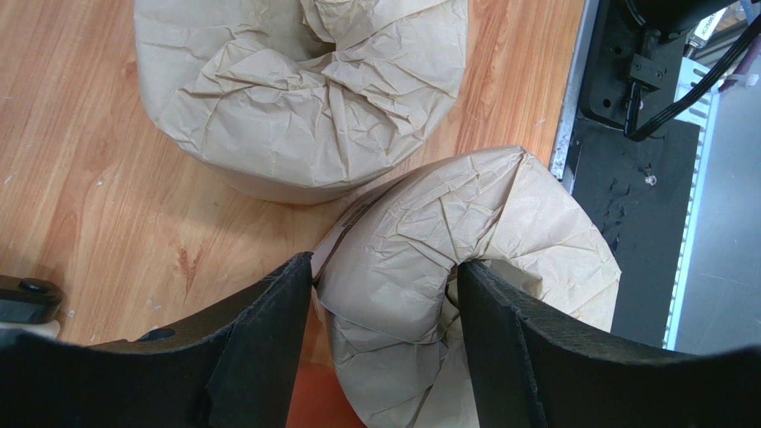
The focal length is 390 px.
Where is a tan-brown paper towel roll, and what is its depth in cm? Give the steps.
Pixel: (482, 207)
Endpoints: (338, 374), (575, 201)
Span in pixels = sqrt((575 - 338)**2 + (374 - 201)**2) = 293 px
Physical span ~ 9.9 cm
Depth = focal length * physical span / span in pixels = 390 * 9.9 / 293 = 13.2 cm
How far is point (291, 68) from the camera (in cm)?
11.4
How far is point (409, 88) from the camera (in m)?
0.118
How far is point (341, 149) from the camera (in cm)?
11.7
